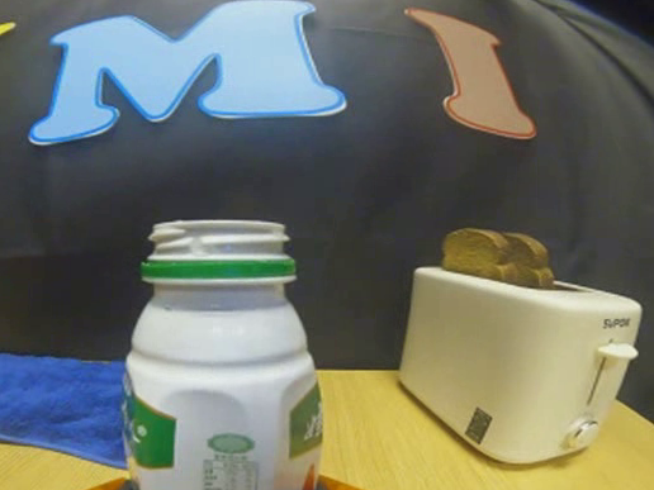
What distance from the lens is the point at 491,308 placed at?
26.7 cm

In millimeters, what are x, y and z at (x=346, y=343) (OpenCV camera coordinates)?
(24, 125, 428)

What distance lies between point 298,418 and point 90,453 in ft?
0.657

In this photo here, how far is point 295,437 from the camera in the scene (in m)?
0.090

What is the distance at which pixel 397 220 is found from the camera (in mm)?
417

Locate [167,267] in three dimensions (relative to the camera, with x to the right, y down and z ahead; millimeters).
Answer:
(-39, 6, 89)

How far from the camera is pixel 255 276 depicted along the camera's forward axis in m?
0.093

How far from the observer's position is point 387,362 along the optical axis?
44.0 centimetres

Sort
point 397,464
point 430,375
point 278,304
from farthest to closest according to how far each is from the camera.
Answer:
1. point 430,375
2. point 397,464
3. point 278,304

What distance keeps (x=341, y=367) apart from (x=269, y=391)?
36.9 cm

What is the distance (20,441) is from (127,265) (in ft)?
0.796

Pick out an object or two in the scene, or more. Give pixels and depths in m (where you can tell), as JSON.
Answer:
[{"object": "open water bottle", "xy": [222, 418]}, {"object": "toaster", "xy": [515, 375], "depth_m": 0.231}]

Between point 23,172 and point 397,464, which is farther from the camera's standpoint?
point 23,172

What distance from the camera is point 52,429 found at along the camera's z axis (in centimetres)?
18.9

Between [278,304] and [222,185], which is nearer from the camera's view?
[278,304]

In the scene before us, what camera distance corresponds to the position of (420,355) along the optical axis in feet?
1.178

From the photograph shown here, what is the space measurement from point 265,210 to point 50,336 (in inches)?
12.32

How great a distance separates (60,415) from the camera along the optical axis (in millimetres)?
204
